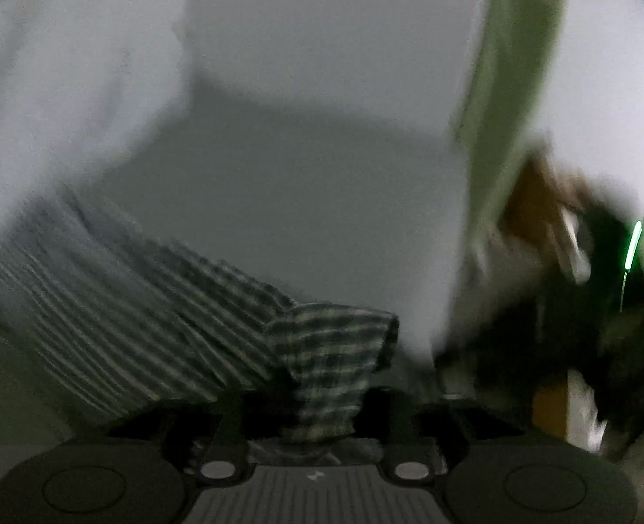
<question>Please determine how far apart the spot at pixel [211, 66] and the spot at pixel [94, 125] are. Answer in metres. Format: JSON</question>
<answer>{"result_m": 0.325}</answer>
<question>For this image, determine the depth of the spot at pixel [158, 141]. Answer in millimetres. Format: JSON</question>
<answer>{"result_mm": 651}</answer>
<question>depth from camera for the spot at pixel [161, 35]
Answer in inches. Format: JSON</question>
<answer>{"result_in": 20.1}</answer>
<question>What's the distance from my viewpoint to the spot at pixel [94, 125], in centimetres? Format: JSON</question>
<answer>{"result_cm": 47.4}</answer>
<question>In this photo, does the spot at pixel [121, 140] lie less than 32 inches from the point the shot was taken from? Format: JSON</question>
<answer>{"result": true}</answer>
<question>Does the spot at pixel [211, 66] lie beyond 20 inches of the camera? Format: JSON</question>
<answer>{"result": true}</answer>
